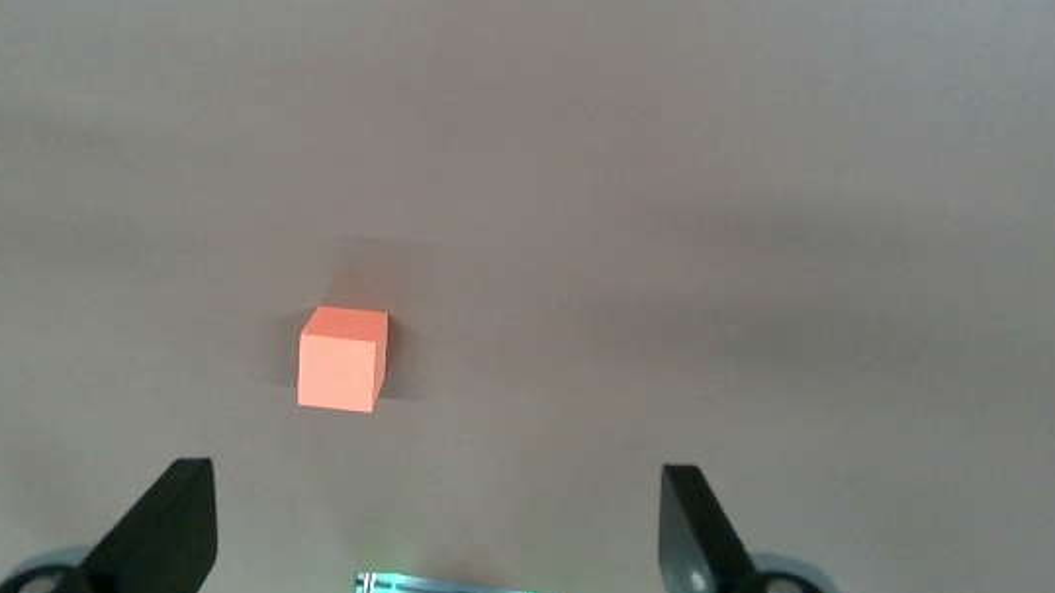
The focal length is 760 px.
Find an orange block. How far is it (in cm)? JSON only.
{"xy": [343, 341], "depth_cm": 59.1}
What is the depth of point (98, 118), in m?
0.606
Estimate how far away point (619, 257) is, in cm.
62.8
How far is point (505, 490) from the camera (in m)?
0.690
